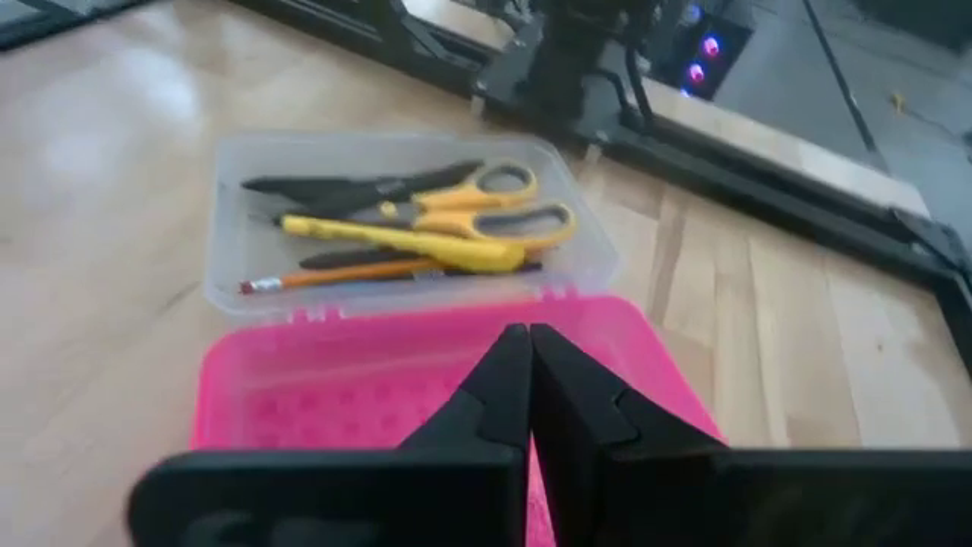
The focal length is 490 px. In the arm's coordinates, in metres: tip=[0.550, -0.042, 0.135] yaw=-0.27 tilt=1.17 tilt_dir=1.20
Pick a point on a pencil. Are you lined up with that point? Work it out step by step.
Pencil: pixel (328, 277)
Where the gripper would land, going straight down: (427, 545)
Error right in the image: about -0.069 m
Error up in the image: about 0.129 m
Image right, in the arm's axes = (cos(yaw), sin(yaw)) = (cos(-0.27), sin(-0.27)) = (0.964, -0.267)
Image up, in the arm's axes = (-sin(yaw), cos(yaw)) = (0.267, 0.964)
Move = error right * image right + error up * image up = -0.069 * (0.964, -0.267) + 0.129 * (0.267, 0.964) = (-0.032, 0.143) m
Target = tip + move = (0.550, -0.042) + (-0.032, 0.143) = (0.518, 0.101) m
Length of the move = sqrt((-0.032)^2 + 0.143^2) = 0.147 m
Lined up (within 0.02 m)? 0.147 >= 0.02, so no
